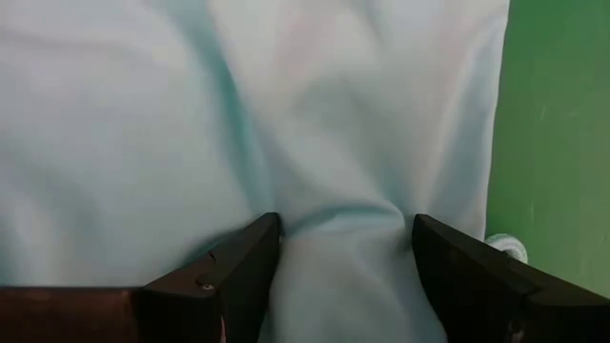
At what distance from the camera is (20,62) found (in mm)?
110

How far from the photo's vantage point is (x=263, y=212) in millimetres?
109

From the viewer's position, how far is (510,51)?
0.114 meters

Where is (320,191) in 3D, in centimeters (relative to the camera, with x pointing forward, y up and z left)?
(10.6, -0.6, -0.4)

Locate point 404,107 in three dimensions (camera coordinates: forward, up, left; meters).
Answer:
(0.111, 0.024, -0.035)

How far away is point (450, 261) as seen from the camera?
79 millimetres

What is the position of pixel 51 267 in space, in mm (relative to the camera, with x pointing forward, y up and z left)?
(106, -32, 89)

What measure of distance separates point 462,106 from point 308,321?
94 millimetres

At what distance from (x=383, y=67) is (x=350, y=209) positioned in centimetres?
5.3

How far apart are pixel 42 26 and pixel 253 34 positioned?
0.077m

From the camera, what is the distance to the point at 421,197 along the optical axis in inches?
4.34

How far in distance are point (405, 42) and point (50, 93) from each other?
0.427ft

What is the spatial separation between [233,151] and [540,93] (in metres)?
0.114

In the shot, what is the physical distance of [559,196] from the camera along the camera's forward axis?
108 millimetres

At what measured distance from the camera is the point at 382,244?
0.106 metres

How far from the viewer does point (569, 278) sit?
106 millimetres

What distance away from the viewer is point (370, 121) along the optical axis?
0.366ft
